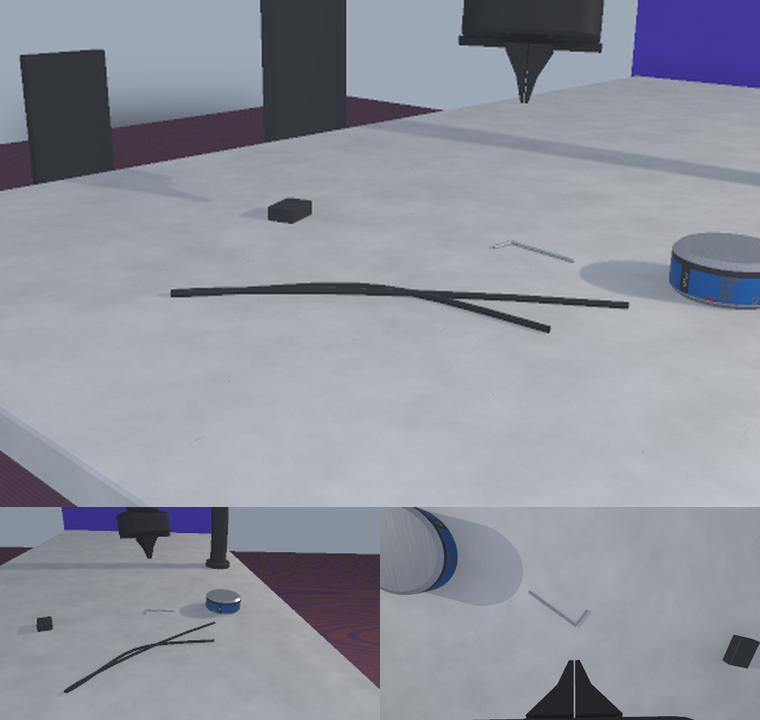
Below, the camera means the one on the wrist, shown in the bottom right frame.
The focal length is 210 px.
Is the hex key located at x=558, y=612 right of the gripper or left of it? left
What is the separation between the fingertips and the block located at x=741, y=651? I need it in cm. 24.2 centimeters
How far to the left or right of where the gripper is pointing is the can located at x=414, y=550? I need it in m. 0.145 meters left
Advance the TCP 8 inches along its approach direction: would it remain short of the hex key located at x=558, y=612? no
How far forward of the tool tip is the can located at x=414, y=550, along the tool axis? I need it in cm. 10.5 centimeters
